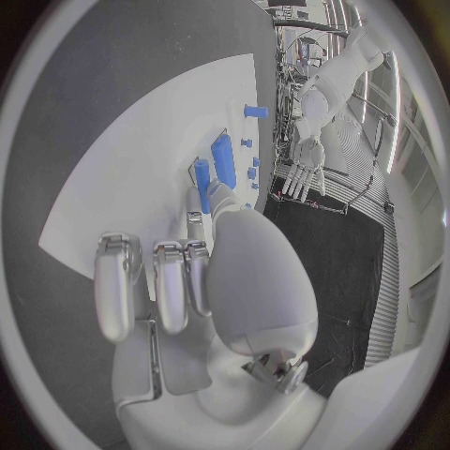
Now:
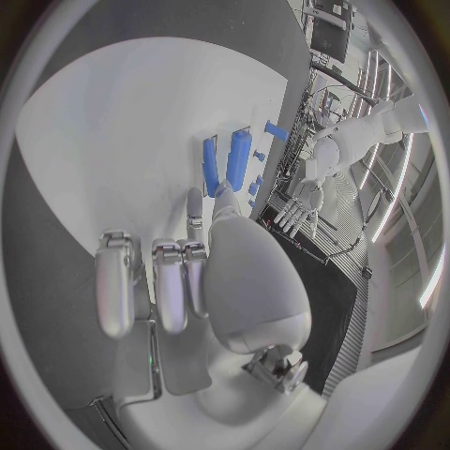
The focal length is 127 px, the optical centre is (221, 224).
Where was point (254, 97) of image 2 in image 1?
[223, 94]
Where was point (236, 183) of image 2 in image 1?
[230, 182]
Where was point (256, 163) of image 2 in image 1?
[246, 151]
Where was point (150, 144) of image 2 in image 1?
[146, 196]
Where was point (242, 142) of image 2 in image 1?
[222, 149]
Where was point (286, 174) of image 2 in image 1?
[284, 140]
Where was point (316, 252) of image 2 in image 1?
[333, 204]
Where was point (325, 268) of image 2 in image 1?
[347, 217]
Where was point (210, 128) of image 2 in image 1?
[191, 152]
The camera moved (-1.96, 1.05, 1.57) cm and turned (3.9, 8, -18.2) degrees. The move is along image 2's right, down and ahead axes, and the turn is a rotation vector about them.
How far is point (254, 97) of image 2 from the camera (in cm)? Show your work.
In image 1: (223, 94)
Lens distortion: too large to triangulate
Estimated depth ~ 14.0 cm
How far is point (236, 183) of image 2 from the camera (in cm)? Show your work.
In image 1: (230, 182)
Lens distortion: too large to triangulate
Estimated depth ~ 15.8 cm
